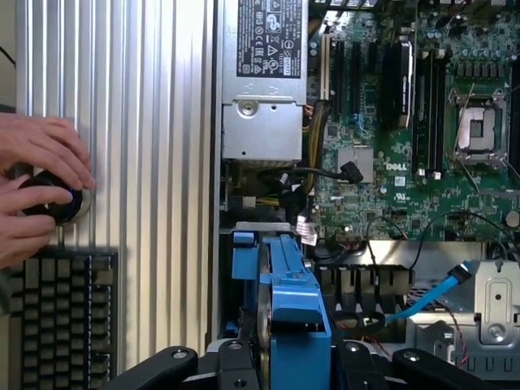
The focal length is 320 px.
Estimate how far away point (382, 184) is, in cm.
40.3
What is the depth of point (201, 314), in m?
0.43
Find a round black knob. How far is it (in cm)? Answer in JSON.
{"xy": [62, 213], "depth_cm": 37.7}
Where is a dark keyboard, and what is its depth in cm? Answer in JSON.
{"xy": [62, 321], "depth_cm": 38.5}
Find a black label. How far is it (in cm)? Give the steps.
Location: (270, 23)
Edge pixels: (237, 37), (300, 39)
Apparent span = √((300 − 237)² + (39 − 37)²) = 63 px
Real span ≈ 5.0 cm
Depth = focal length × real span / apparent span = 320 × 5.0 / 63 = 25.4 cm
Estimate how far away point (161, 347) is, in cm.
42.6
